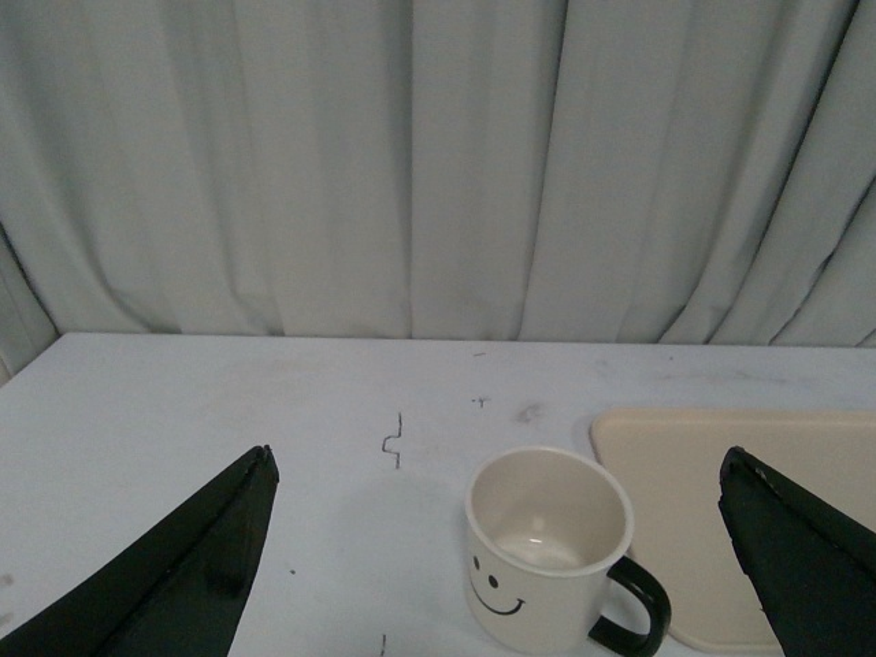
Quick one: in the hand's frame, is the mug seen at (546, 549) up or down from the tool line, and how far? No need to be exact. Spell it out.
twenty-five centimetres down
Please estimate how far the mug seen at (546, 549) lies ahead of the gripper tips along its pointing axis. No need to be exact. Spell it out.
eighteen centimetres
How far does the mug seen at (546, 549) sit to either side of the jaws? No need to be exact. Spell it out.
seven centimetres right
